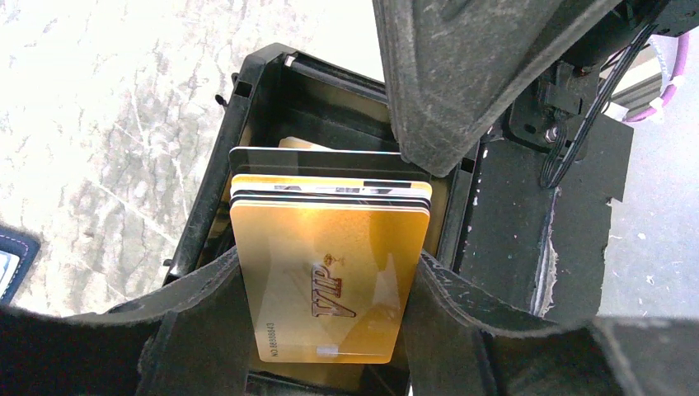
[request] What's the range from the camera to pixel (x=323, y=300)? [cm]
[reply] 12cm
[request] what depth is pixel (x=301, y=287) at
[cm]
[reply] 11cm
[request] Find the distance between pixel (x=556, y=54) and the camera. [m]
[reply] 0.07m
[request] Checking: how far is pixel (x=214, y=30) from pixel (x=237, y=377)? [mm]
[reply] 227mm
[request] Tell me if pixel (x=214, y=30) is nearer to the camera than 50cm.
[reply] Yes
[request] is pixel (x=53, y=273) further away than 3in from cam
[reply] Yes
